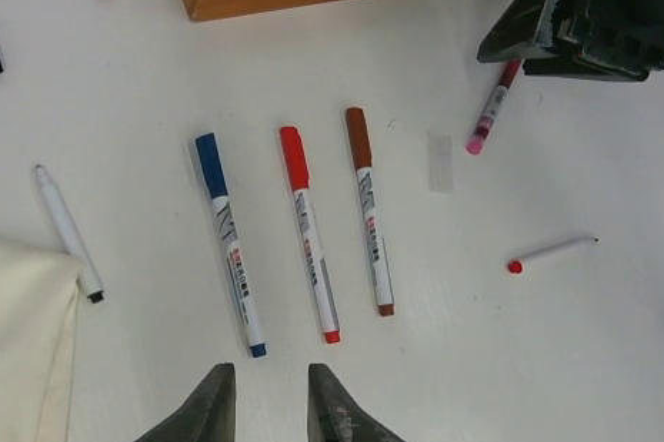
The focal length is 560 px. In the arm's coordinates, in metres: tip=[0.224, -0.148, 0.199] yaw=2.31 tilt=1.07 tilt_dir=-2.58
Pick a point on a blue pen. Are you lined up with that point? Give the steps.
Blue pen: pixel (207, 153)
Going straight down, the gripper lands at: (180, 385)
Offset right in the image ≈ 0.012 m
Offset up in the image ≈ 0.138 m
Image right, in the arm's axes = (cos(yaw), sin(yaw)) = (cos(2.31), sin(2.31)) = (-0.674, 0.739)
Image up, in the arm's axes = (-sin(yaw), cos(yaw)) = (-0.739, -0.674)
Move = offset right · image right + offset up · image up = 0.012 · (-0.674, 0.739) + 0.138 · (-0.739, -0.674) = (-0.110, -0.084) m
Goal = tip + move = (0.224, -0.148) + (-0.110, -0.084) = (0.114, -0.232) m
Distance to move = √((-0.110)² + (-0.084)²) = 0.138 m
Lined up (within 0.02 m)? 0.138 ≥ 0.02, so no
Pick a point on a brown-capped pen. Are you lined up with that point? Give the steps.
Brown-capped pen: pixel (357, 129)
Going straight down, the gripper lands at: (180, 385)
Offset right in the image ≈ 0.112 m
Offset up in the image ≈ 0.167 m
Image right, in the arm's axes = (cos(yaw), sin(yaw)) = (cos(2.31), sin(2.31)) = (-0.674, 0.739)
Image up, in the arm's axes = (-sin(yaw), cos(yaw)) = (-0.739, -0.674)
Move = offset right · image right + offset up · image up = 0.112 · (-0.674, 0.739) + 0.167 · (-0.739, -0.674) = (-0.199, -0.030) m
Goal = tip + move = (0.224, -0.148) + (-0.199, -0.030) = (0.025, -0.178) m
Distance to move = √((-0.199)² + (-0.030)²) = 0.201 m
Lined up (within 0.02 m)? 0.201 ≥ 0.02, so no
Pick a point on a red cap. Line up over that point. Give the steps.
Red cap: pixel (296, 164)
Going straight down, the gripper lands at: (180, 385)
Offset right in the image ≈ 0.069 m
Offset up in the image ≈ 0.138 m
Image right, in the arm's axes = (cos(yaw), sin(yaw)) = (cos(2.31), sin(2.31)) = (-0.674, 0.739)
Image up, in the arm's axes = (-sin(yaw), cos(yaw)) = (-0.739, -0.674)
Move = offset right · image right + offset up · image up = 0.069 · (-0.674, 0.739) + 0.138 · (-0.739, -0.674) = (-0.148, -0.042) m
Goal = tip + move = (0.224, -0.148) + (-0.148, -0.042) = (0.076, -0.190) m
Distance to move = √((-0.148)² + (-0.042)²) = 0.154 m
Already lined up (within 0.02 m)? 0.154 ≥ 0.02, so no
